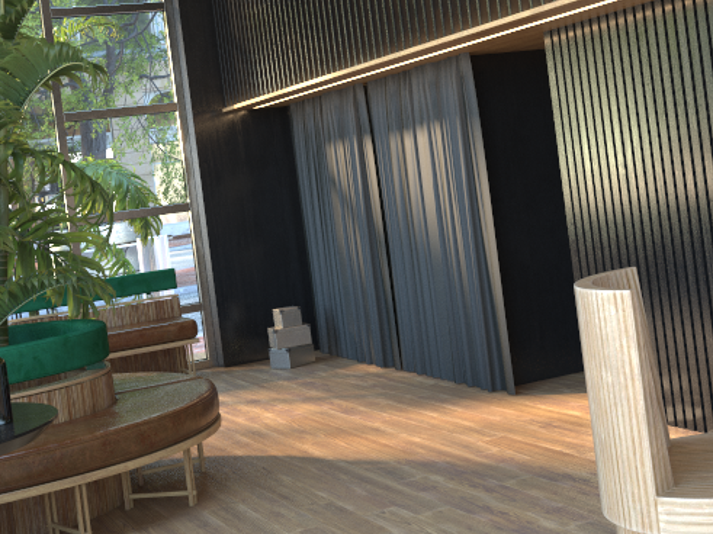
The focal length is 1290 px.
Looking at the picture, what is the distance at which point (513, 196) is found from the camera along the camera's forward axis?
7.84 m

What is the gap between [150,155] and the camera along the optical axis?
10348mm

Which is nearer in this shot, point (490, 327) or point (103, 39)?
point (490, 327)

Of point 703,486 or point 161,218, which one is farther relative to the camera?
point 161,218

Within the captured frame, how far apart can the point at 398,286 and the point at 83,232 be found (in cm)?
255

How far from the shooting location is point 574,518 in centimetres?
494

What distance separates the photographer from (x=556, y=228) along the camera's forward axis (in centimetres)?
796

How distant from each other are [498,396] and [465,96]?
1.78 m

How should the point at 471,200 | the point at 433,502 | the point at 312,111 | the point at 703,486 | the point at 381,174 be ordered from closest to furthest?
the point at 703,486 → the point at 433,502 → the point at 471,200 → the point at 381,174 → the point at 312,111

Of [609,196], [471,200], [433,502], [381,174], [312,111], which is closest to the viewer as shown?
[433,502]

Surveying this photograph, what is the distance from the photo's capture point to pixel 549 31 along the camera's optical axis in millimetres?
6693

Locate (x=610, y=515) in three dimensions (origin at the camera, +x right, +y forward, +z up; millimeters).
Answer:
(518, 2641, -503)

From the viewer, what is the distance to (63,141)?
10021mm

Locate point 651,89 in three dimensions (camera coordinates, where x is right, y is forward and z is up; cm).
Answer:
(138, 596, 83)

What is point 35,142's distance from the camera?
9998 mm

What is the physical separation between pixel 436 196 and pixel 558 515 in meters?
3.40

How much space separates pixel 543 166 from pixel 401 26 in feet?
4.56

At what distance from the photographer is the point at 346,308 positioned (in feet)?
32.1

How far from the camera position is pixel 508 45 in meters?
7.35

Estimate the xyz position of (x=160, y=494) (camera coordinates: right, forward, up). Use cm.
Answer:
(-89, 603, -103)

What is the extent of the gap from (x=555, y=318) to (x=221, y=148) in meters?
3.54

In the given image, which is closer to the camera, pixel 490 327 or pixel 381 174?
pixel 490 327

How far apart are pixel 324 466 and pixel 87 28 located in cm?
509
